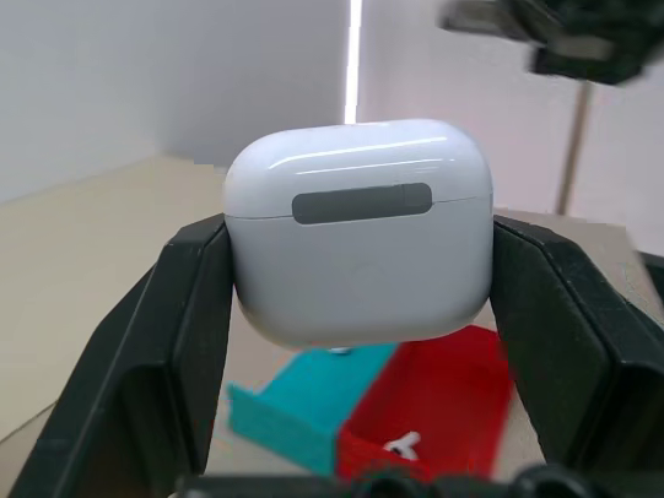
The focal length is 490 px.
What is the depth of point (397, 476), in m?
0.051
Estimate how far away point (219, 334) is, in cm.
8.5
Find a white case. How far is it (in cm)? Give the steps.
Location: (359, 225)
Edges: (232, 245), (492, 223)
Size in the image = √((492 − 232)² + (245 − 223)²) = 261 px
True size ≈ 4.9 cm
Distance from the camera = focal length × true size ÷ size in the image = 490 × 4.9 ÷ 261 = 9.2 cm
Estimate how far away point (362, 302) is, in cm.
9.2
